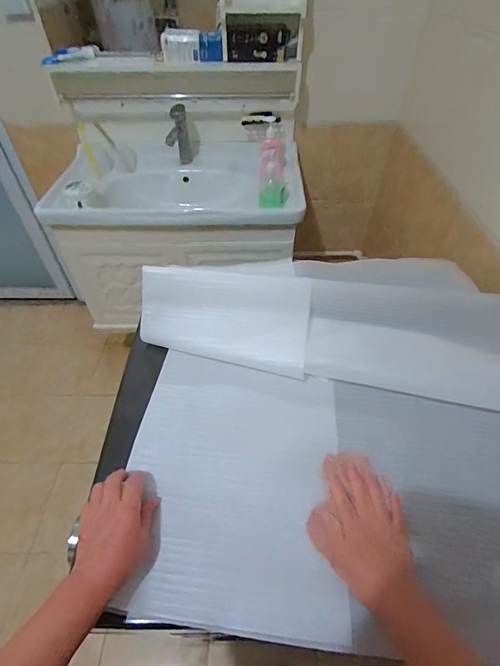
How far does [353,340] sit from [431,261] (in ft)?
1.161

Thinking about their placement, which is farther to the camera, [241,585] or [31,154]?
[31,154]

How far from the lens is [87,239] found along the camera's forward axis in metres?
1.114

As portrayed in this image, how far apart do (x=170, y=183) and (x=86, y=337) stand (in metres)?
0.827

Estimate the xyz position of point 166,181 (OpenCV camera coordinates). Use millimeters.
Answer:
(-293, -532, 1247)

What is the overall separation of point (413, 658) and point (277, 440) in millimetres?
268

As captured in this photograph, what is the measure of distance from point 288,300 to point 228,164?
0.798 m

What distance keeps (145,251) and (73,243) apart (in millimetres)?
223

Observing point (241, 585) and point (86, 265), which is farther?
point (86, 265)

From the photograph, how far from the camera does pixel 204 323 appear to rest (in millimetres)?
630

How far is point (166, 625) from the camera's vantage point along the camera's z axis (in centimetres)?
38.4

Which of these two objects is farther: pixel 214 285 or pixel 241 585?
pixel 214 285

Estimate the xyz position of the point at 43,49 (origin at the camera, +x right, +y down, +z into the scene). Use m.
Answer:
(-0.641, -0.878, 1.104)

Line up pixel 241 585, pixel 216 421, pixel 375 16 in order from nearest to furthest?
1. pixel 241 585
2. pixel 216 421
3. pixel 375 16

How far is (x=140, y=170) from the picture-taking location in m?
1.242

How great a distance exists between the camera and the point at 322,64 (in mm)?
1103

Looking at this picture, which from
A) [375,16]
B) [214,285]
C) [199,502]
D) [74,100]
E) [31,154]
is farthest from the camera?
[31,154]

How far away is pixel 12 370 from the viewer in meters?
1.548

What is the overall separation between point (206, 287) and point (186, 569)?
16.30 inches

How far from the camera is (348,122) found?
122.3 centimetres

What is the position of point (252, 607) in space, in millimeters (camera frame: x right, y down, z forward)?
(3, 308, 399)

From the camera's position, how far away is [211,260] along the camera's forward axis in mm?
1159

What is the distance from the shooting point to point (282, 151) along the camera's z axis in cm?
124.3
